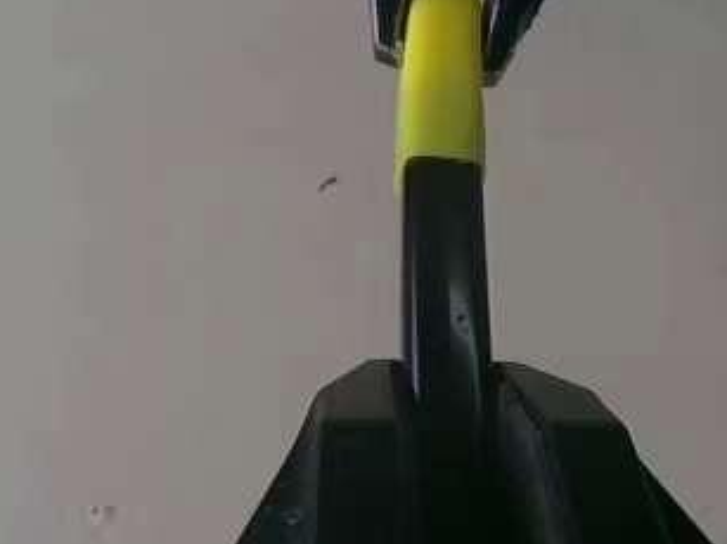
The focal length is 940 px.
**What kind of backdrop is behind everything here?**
A plain, pale grey surface

**If I'm looking through this camera, how far away is the point at 420,374? Use a full sentence.**
Relative to the camera, the point at 420,374 sits at a depth of 0.089 meters.

**i need the depth for the spot at pixel 439,105
Use a full sentence.**
The distance between the lens and the spot at pixel 439,105 is 0.105 meters.

**Work out how far the spot at pixel 444,273 is from the camera's viewpoint. Use a full sentence.**
The camera depth at the spot at pixel 444,273 is 0.094 meters.

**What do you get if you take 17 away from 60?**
Taking 17 away from 60 leaves 43.

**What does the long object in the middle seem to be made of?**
Smooth, shiny plastic, perhaps

**In this image, which is closer: the point at 95,478 or the point at 387,422? Use a full sentence.**
Of the point at 95,478 and the point at 387,422, the camera is closer to the point at 387,422.

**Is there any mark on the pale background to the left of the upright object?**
Yes, there is a small dark fleck on it.

